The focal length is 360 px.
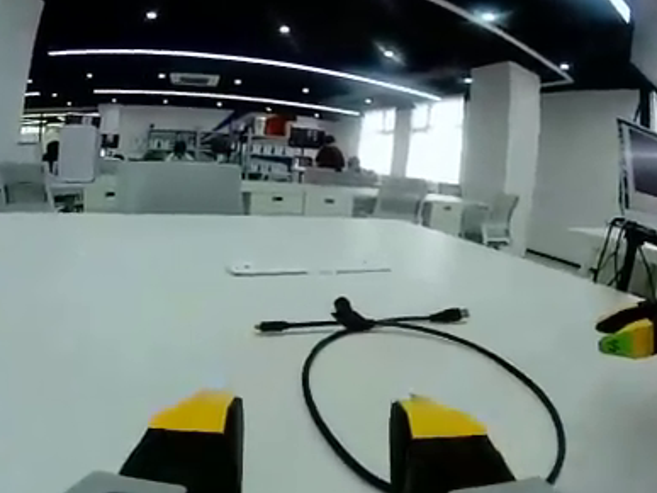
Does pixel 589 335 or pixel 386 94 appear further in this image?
pixel 386 94

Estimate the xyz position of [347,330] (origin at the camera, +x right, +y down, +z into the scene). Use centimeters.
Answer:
(2.1, 9.3, 39.0)

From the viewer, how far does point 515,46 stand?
3.561m

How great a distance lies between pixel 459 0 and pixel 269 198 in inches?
106.96

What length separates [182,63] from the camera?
4.906 meters

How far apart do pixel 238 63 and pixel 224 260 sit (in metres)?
5.459

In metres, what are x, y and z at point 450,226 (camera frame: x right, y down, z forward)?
(1.208, -0.183, 3.390)

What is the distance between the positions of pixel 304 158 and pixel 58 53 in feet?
14.250

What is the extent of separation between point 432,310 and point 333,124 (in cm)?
584.3

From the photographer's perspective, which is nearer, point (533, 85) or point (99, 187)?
point (99, 187)

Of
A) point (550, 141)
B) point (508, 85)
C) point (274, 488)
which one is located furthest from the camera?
point (550, 141)

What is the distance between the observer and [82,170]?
1989 mm

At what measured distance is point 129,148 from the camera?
513.1 cm

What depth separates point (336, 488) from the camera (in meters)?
0.176

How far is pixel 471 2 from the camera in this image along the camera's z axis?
276.2 centimetres

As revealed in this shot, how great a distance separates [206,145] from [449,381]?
5.751 m

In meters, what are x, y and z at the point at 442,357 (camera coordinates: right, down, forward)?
(0.118, 0.115, 0.344)

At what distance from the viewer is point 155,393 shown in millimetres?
239

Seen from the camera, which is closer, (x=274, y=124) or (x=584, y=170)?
(x=584, y=170)

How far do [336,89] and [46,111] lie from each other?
5.303 meters

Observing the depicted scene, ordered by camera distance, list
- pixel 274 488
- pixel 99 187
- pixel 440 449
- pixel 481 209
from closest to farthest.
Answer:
1. pixel 440 449
2. pixel 274 488
3. pixel 99 187
4. pixel 481 209

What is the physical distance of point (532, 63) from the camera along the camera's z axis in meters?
3.852

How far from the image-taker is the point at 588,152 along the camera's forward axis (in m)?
3.966
